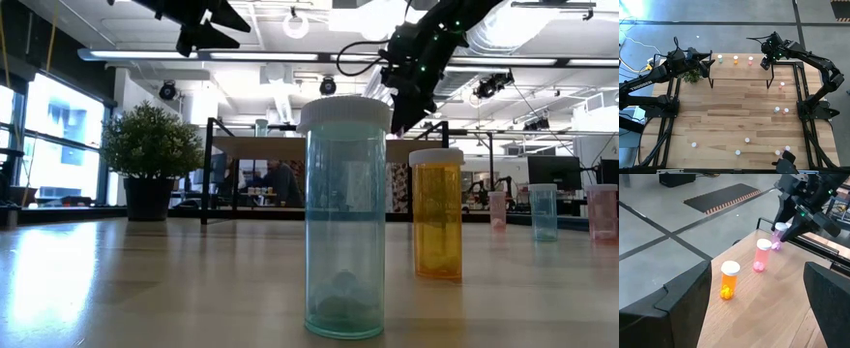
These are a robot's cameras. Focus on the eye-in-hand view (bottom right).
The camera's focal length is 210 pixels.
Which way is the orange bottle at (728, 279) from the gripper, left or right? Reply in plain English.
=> Easy: left.
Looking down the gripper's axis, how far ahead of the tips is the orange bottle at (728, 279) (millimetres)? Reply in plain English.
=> Approximately 172 mm.
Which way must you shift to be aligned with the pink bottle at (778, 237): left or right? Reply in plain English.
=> I'd say right.
